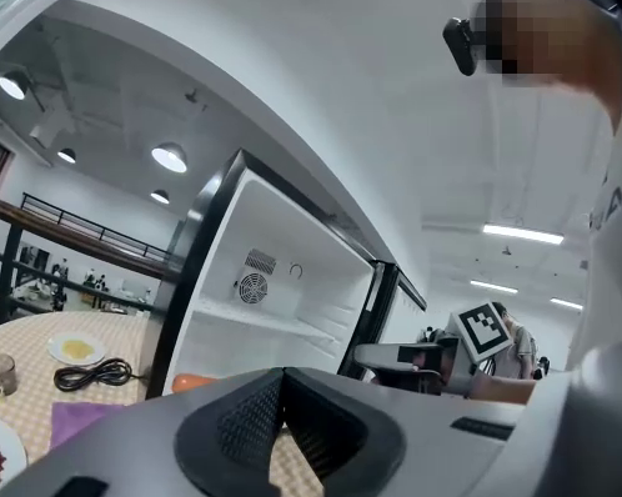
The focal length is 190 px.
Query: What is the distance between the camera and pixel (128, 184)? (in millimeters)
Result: approximately 2924 mm
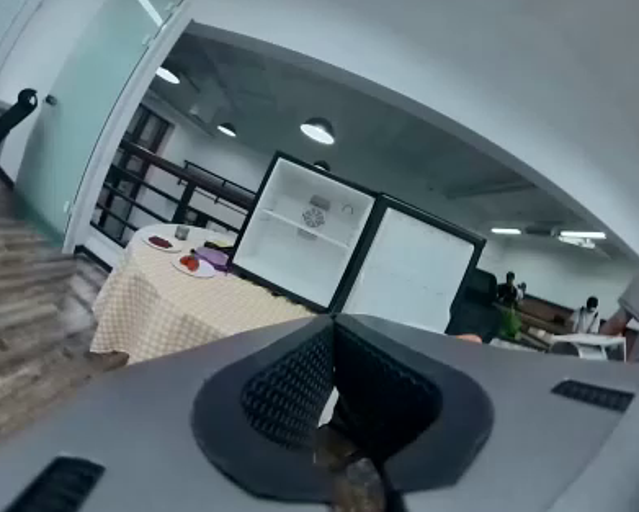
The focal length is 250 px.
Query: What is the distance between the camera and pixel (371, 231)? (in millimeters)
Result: approximately 747 mm
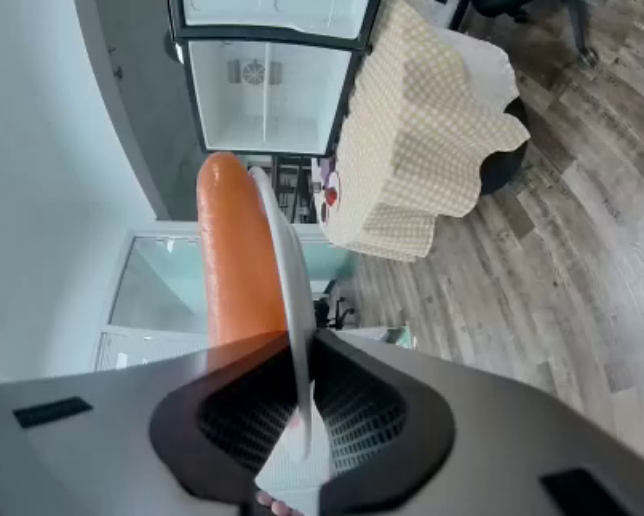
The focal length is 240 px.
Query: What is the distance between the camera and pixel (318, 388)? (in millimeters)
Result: approximately 106 mm
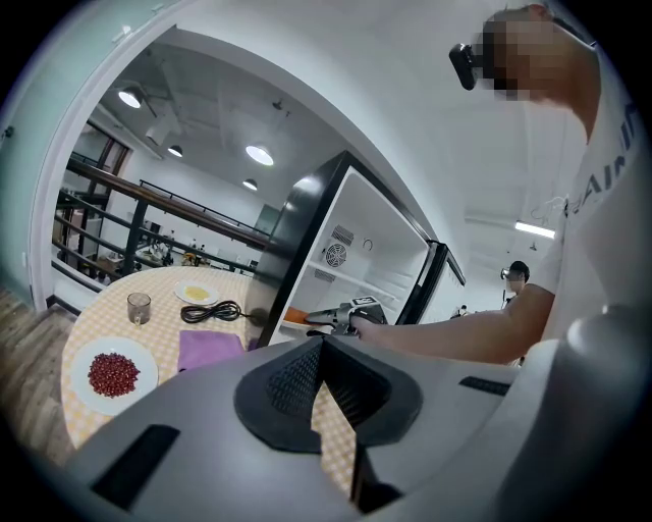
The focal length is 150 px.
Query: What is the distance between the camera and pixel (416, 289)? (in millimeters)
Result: approximately 428 mm
